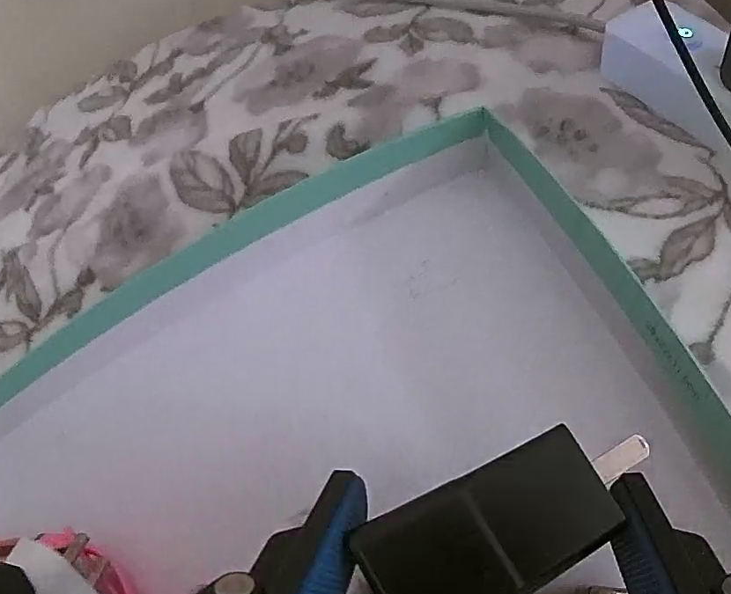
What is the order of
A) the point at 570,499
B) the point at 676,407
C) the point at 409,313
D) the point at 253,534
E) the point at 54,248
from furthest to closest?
the point at 54,248, the point at 409,313, the point at 253,534, the point at 676,407, the point at 570,499

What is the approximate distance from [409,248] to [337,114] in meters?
0.08

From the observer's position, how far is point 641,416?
0.15m

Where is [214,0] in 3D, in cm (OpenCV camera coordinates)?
(-13.7, -24.5, 39.3)

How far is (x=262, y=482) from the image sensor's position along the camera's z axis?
17.1 centimetres

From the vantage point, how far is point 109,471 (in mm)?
191

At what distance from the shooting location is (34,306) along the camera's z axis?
25.3cm

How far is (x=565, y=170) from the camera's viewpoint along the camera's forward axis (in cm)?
20.3

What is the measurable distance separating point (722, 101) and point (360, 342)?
0.17m

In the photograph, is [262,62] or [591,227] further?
[262,62]

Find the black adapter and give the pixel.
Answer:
(484, 553)

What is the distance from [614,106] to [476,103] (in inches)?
2.47

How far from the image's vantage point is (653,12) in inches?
8.02

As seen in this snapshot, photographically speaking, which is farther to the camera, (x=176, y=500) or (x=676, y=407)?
(x=176, y=500)

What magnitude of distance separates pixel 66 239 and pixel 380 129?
177 millimetres

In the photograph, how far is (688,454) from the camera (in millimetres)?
135

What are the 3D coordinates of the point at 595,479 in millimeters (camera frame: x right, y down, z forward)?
(46, 37, 99)

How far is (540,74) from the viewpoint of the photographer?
0.24 m
